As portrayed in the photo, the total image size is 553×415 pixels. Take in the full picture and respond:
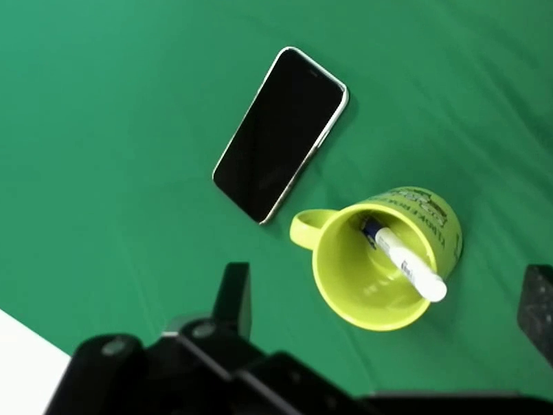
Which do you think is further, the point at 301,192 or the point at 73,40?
the point at 73,40

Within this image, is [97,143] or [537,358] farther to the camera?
[97,143]

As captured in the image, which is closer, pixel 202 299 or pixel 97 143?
pixel 202 299

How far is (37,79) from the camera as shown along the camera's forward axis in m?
0.603

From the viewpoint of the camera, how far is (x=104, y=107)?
0.556 meters

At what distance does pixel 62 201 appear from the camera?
61.8cm

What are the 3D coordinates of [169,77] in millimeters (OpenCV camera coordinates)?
(-105, -128, 504)

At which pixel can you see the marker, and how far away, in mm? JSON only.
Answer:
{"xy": [409, 264], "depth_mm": 309}

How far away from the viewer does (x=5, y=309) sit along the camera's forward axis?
2.392 ft

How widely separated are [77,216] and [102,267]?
0.223 feet

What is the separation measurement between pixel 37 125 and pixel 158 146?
0.191 metres

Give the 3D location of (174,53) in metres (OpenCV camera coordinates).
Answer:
(-0.098, -0.148, 0.496)

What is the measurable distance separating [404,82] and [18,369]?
0.702 meters

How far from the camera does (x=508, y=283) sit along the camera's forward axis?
374 mm

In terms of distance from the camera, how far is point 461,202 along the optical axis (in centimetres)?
38.2

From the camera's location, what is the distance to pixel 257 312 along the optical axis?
49.9cm

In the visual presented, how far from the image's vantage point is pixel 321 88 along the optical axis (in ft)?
1.374

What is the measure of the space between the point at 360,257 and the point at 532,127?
0.504 ft
